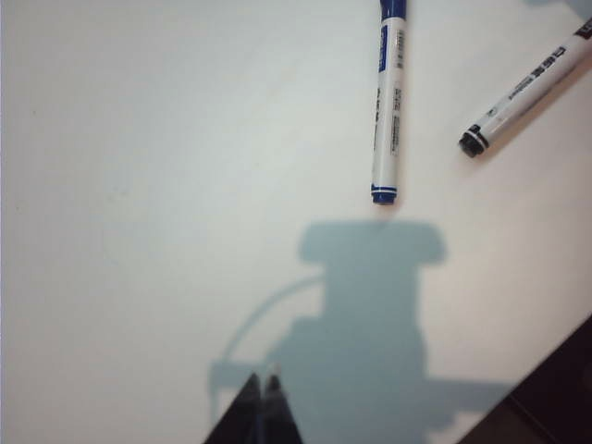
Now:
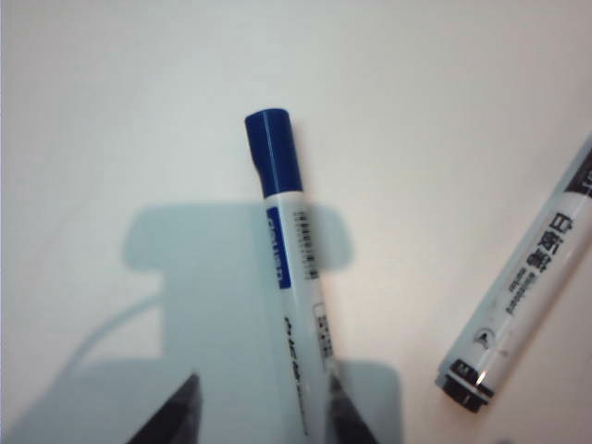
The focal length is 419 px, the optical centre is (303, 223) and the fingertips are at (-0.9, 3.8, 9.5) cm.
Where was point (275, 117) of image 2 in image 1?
out of view
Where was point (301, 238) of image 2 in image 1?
[397, 44]
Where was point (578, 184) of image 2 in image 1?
[580, 30]
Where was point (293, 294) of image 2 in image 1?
[385, 74]
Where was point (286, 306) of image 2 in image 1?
[380, 80]
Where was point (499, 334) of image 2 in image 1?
[499, 109]
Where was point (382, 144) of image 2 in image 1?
out of view
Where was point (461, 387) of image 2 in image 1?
[468, 135]
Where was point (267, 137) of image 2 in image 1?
out of view
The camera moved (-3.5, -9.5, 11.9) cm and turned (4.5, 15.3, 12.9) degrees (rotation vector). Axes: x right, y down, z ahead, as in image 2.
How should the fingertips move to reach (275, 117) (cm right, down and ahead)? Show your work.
Match in image 1: out of view, so can't triangulate
Depth ~ 14.9 cm
Right of the camera = (x - centre x) * depth / focal length = (275 - 303) * 14.9 / 419 = -1.0 cm
Down from the camera = (y - centre y) * depth / focal length = (117 - 223) * 14.9 / 419 = -3.8 cm
From the fingertips = (right, down, depth) - fingertips = (-1.0, -3.8, 14.9) - (-0.9, 3.8, 9.5) = (-0.1, -7.6, 5.4) cm
Would the fingertips close on that exact spot? no
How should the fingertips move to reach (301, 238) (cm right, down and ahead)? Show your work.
Match in image 1: (397, 44)
Lens distortion: small
Without the rotation = (397, 44) rotated by (-4.5, -15.3, -12.9) degrees = (247, 80)
Shift in y = 80 - 238 = -158 px
Pixels from centre = 80 - 223 = -143 px
Depth = (focal length * move down - pixels from centre * move ahead) / shift = (419 * (-9.5) - (-143) * 11.9) / (-158) = (-3980.5 - (-1701.7)) / (-158) = -2278.8 / (-158) = 14.4 cm
Right of the camera = (x - centre x) * depth / focal length = (301 - 303) * 14.4 / 419 = -0.1 cm
Down from the camera = (y - centre y) * depth / focal length = (238 - 223) * 14.4 / 419 = 0.5 cm
From the fingertips = (right, down, depth) - fingertips = (-0.1, 0.5, 14.4) - (-0.9, 3.8, 9.5) = (0.8, -3.3, 4.9) cm
Would the fingertips close on that exact spot? no
